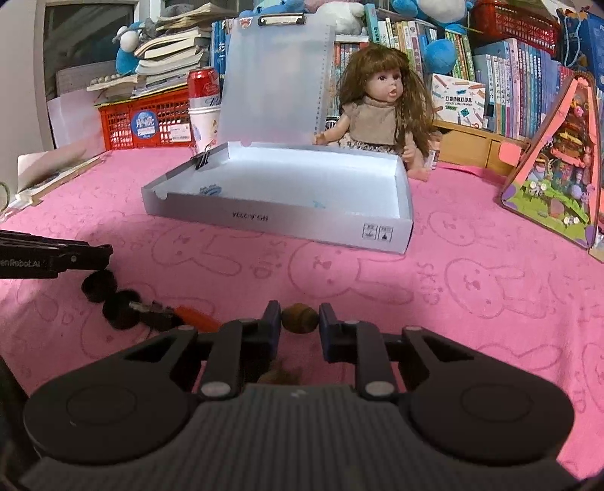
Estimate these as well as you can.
Prompt: What's the camera's distance to the doll at column 381, row 109? A rough figure will do.
Response: Estimated at 43 centimeters.

Prompt: What's the camera's distance to the spot at column 325, row 240? A rough figure will do.
Response: Estimated at 26 centimeters.

Prompt: What's the camera's distance to the spot at column 235, row 275? A rough figure will do.
Response: Estimated at 22 centimeters.

Prompt: What's the camera's distance to the brown walnut-like nut at column 300, row 317? A rough figure will do.
Response: Estimated at 14 centimeters.

